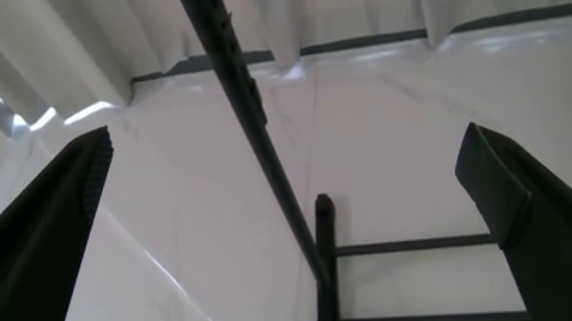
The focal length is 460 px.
The point at 204,255 lies at roughly 97.9 cm from the camera.
In terms of distance to the camera, between the point at 398,165 and the point at 203,134 the larger belongs to the point at 203,134.
Between the point at 185,103 and the point at 164,189, the one closer to the camera is the point at 164,189.
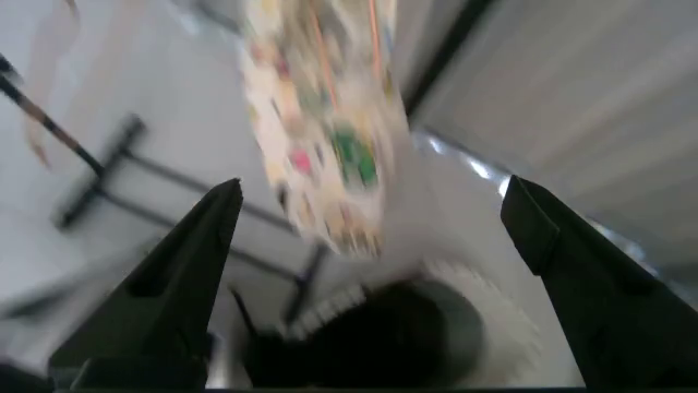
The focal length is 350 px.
The point at 213,48 lies at roughly 131.1 cm from the camera.
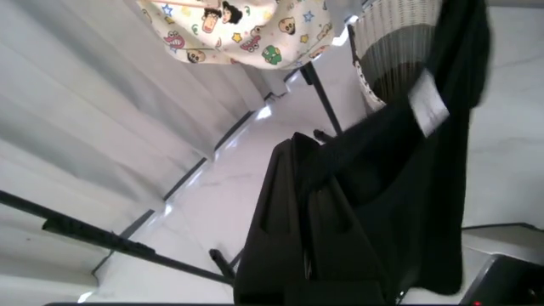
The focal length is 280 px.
The point at 184,47 lies at roughly 70.8 cm from the camera.
